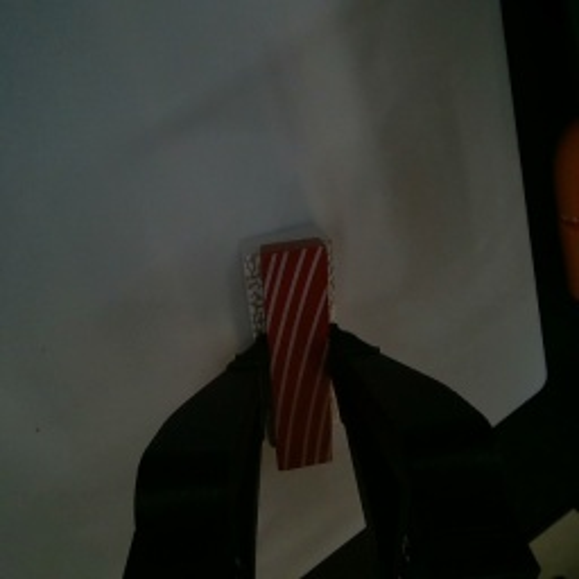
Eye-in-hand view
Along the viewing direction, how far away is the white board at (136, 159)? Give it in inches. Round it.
6 inches.

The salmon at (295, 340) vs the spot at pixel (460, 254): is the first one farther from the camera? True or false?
False.

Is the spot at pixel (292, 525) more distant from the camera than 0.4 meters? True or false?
False.

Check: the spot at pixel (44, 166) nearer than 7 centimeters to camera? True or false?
False.

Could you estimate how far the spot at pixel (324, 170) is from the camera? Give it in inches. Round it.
6 inches.

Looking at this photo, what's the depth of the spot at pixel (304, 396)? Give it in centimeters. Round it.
15 centimeters.

